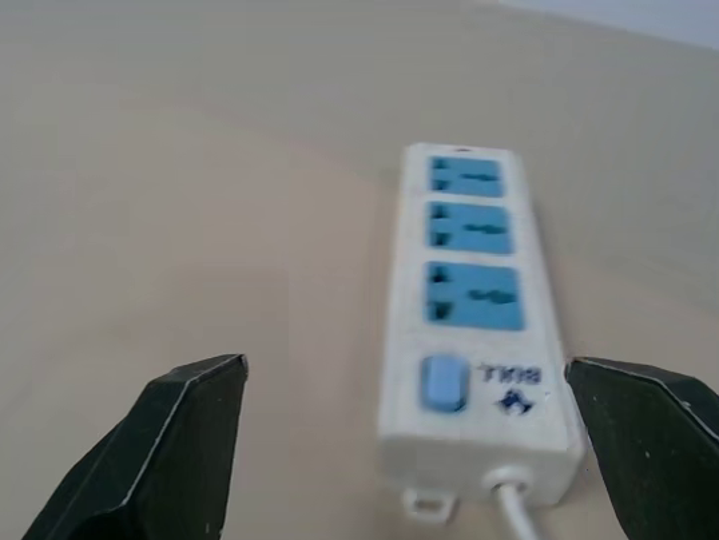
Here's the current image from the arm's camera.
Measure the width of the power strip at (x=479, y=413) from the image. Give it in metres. About 0.059 metres across.
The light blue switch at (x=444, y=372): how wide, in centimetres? roughly 1.3 centimetres
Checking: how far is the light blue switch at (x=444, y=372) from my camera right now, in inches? Approximately 6.1 inches.
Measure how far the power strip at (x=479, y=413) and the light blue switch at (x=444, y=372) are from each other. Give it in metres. Around 0.015 metres, point to point.
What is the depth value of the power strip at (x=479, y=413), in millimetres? Its depth is about 151 millimetres.
